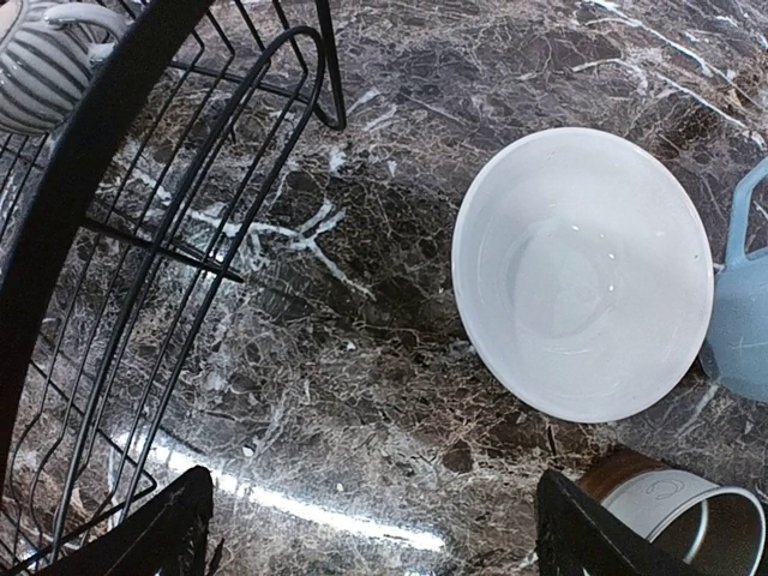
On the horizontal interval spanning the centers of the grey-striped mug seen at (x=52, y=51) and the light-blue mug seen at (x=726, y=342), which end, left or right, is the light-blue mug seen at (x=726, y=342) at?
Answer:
Right.
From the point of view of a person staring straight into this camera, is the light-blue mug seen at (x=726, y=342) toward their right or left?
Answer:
Left.
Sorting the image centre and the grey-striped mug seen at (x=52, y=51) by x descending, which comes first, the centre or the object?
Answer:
The centre.
